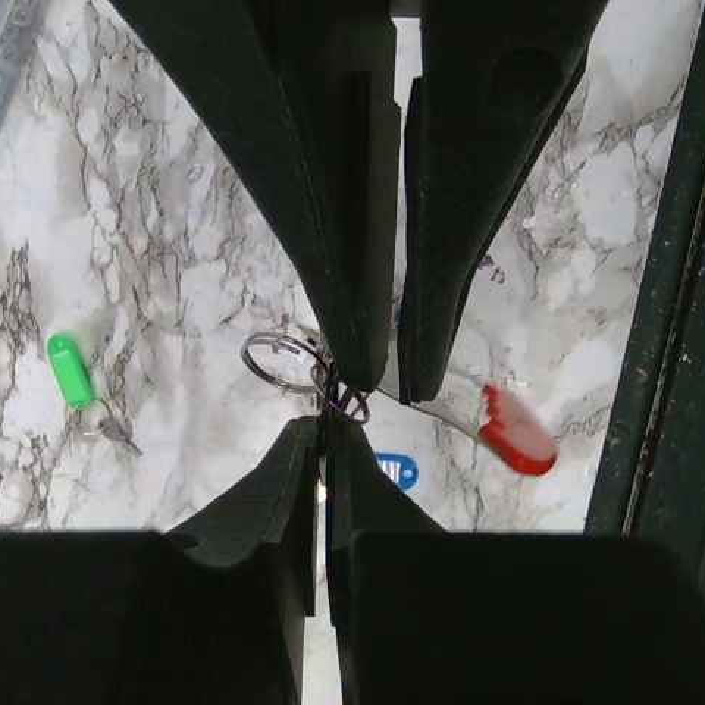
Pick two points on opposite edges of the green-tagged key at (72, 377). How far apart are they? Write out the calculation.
Real size ≈ 4.9 cm
Endpoints: (56, 335), (84, 407)
Size in pixels = √((84 - 56)² + (407 - 335)²) = 77 px
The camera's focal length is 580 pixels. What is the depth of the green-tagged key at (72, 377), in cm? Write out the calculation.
Depth = focal length · real size / size in pixels = 580 · 4.9 / 77 = 36.9 cm
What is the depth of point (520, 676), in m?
0.029
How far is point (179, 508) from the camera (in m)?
0.371
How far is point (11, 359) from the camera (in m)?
0.366
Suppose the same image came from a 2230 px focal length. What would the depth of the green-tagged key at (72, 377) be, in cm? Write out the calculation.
Depth = focal length · real size / size in pixels = 2230 · 4.9 / 77 = 141.9 cm
